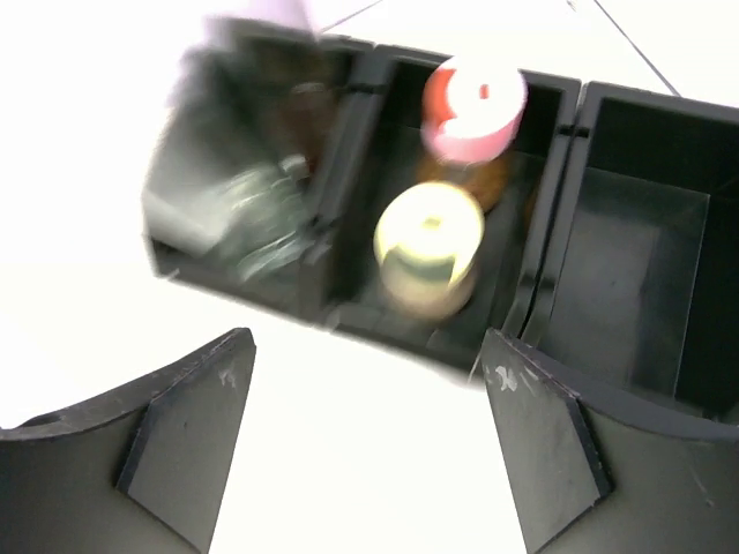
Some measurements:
Input: What's the camera depth reading for the spot at pixel (509, 244)? Report lengths in centimeters. Leave out the unit.
Output: 31.7
Input: What's the z-distance of the spot at pixel (256, 252) from the camera? Report lengths in centimeters. Leave out the unit.
Output: 30.7
Input: Please verify whether the lens is less than 75 cm from the spot at pixel (468, 336).
Output: yes
Input: how far away is the spot at pixel (413, 68) from the camera in this shot
Report lengths in centimeters. Leave out the unit.
Output: 28.0
Input: Estimate the real-world distance between the spot at pixel (178, 314) and the spot at pixel (509, 244). Report lengths in centimeters. Leave out the unit.
Output: 24.7
Input: What depth would a depth sensor at the camera report for the spot at pixel (331, 218)? Report lengths in centimeters. Leave out the unit.
Output: 25.6
Input: How much is the distance from the spot at pixel (413, 68) to the spot at pixel (331, 218)? Report lengths in centimeters. Leave out the unit.
Output: 11.0
Input: Out of the spot at pixel (178, 314) and the spot at pixel (416, 343), which one is the farther away?
Output: spot at pixel (178, 314)
